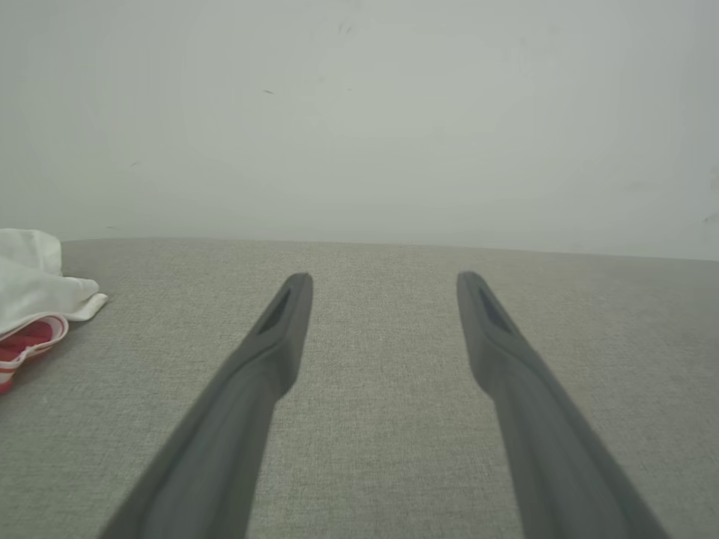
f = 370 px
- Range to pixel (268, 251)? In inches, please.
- Around 17.9 inches.
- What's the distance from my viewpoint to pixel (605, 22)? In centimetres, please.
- It's about 49.2 centimetres away.
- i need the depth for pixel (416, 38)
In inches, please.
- I'd say 19.9 inches.
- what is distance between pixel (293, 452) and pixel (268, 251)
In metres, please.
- Around 0.274 metres, point to point.
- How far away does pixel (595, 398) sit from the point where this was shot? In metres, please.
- It's 0.260 metres away.
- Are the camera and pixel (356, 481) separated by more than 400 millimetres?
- no
